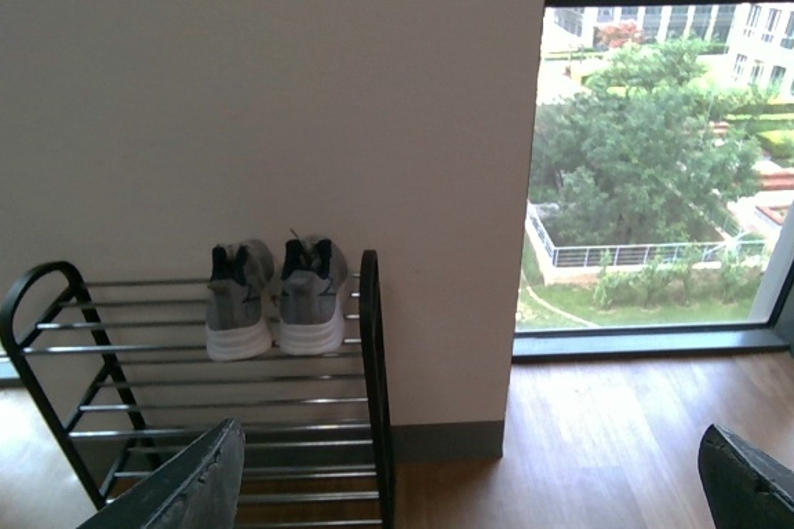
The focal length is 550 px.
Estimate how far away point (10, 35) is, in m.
0.57
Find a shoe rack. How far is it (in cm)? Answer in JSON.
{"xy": [119, 376], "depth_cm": 84.7}
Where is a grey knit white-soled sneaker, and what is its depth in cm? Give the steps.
Position in the image: (239, 335)
Endpoints: (239, 359), (241, 243)
Span in pixels = √((241 - 239)² + (359 - 243)²) = 116 px
Real span ≈ 14.4 cm
Distance = focal length × real span / span in pixels = 550 × 14.4 / 116 = 68.3 cm
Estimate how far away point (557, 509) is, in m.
0.98
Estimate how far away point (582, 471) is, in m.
1.05
